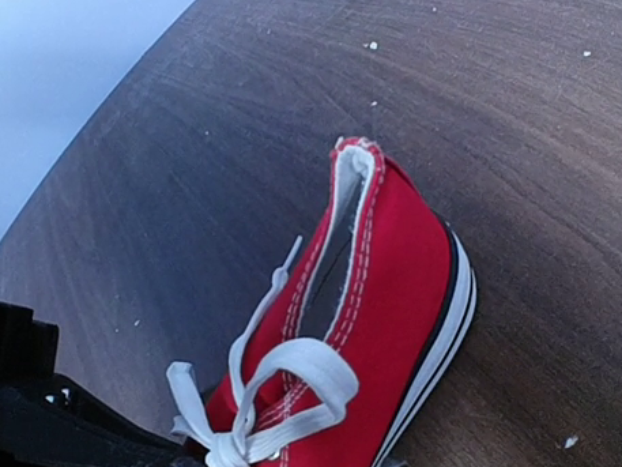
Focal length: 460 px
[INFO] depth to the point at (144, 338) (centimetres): 27.0
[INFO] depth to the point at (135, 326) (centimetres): 28.0
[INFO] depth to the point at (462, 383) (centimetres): 16.1
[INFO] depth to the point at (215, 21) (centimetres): 45.4
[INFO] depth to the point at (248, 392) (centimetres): 13.3
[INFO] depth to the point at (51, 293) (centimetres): 37.0
